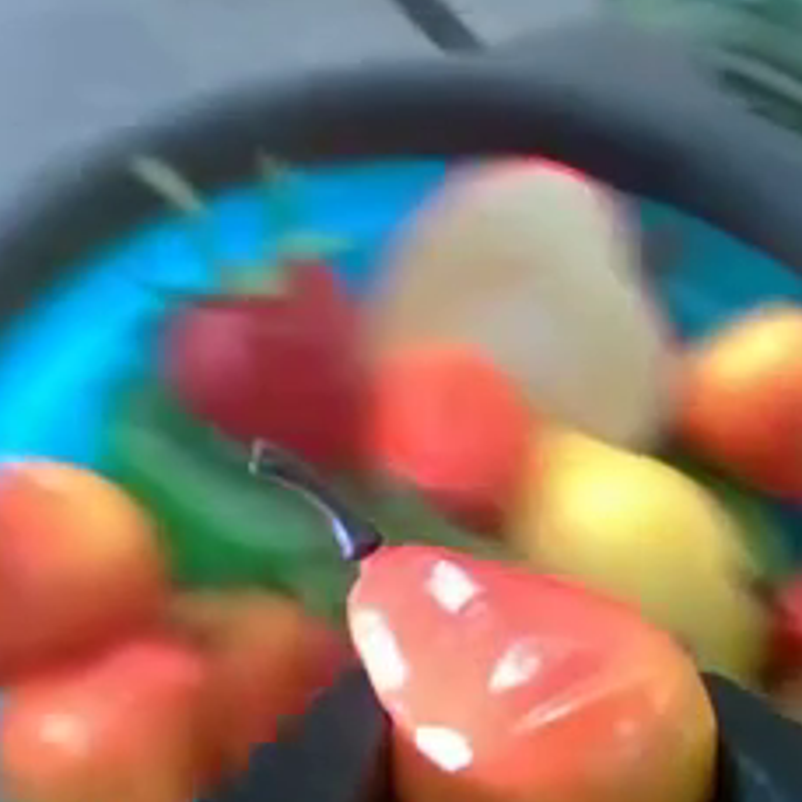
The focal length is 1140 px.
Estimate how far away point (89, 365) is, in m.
0.181
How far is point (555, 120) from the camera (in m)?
0.201
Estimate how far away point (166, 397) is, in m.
0.179
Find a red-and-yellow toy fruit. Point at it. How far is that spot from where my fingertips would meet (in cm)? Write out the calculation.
Where the fingertips would meet: pixel (529, 740), depth ≈ 11.0 cm
Red-and-yellow toy fruit: pixel (530, 737), depth ≈ 8.5 cm
Ahead = object depth − fingertip depth = 8.5 − 11.0 = -2.5 cm
Right of the fingertips ≈ -0.2 cm
Down from the fingertips ≈ -0.5 cm
Total distance = √(ahead² + right² + down²) = √((-2.5)² + (-0.2)² + (-0.5)²) = 2.6 cm
